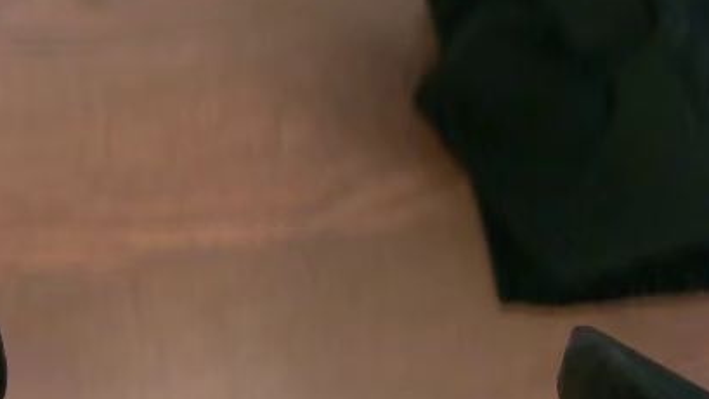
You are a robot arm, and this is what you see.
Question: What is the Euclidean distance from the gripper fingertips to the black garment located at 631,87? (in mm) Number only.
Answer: 297

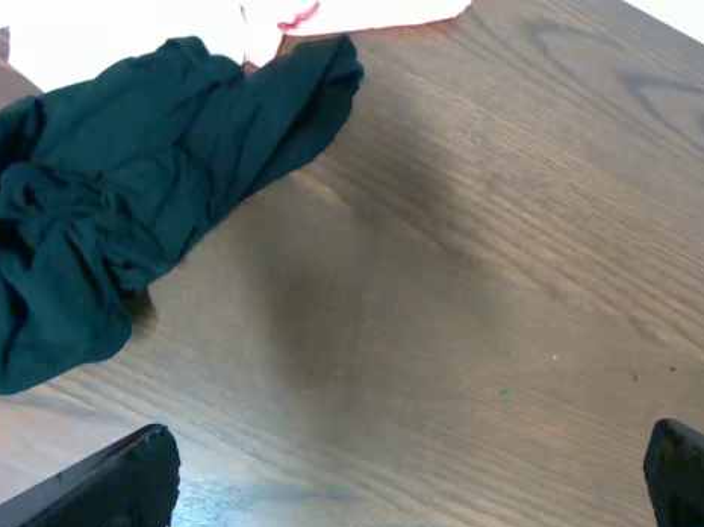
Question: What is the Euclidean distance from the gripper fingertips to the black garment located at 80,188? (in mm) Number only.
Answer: 259

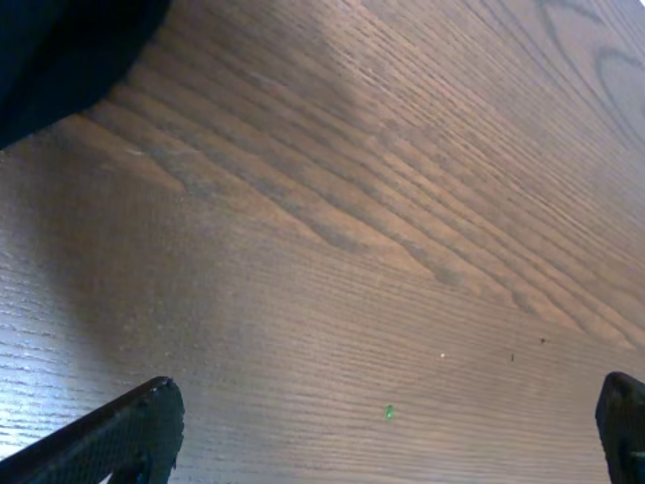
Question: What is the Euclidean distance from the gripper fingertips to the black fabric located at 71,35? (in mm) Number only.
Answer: 168

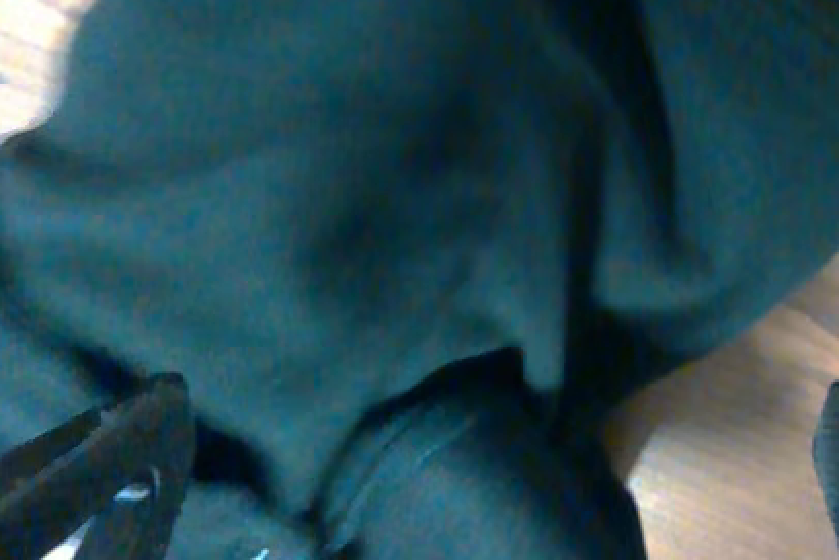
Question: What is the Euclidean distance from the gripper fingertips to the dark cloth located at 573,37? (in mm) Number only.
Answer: 94

